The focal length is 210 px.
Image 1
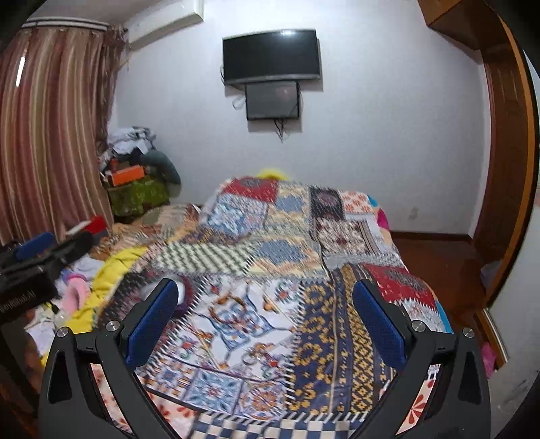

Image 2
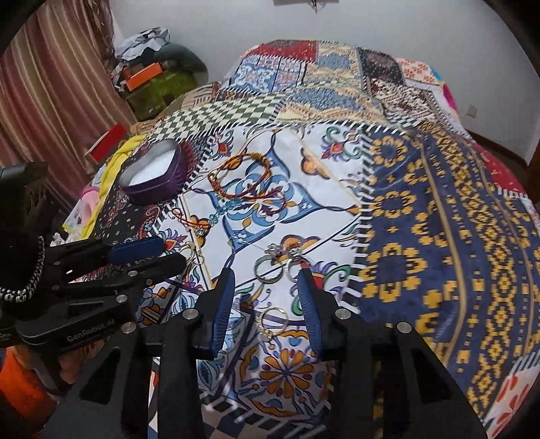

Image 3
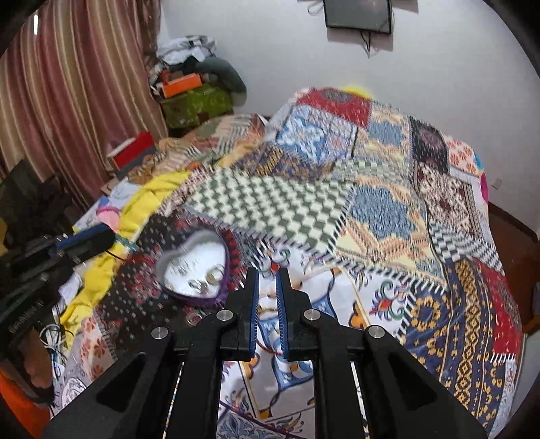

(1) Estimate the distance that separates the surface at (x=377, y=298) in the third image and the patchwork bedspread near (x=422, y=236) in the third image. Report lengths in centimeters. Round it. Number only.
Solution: 16
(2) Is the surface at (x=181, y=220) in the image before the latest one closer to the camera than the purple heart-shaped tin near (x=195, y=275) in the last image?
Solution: yes
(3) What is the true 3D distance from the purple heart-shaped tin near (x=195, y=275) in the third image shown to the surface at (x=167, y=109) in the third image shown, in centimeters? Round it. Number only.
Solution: 165
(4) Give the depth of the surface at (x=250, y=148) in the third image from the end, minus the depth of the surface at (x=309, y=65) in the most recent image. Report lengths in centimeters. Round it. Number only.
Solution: 50
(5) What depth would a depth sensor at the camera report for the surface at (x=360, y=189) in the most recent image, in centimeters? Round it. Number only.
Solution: 33
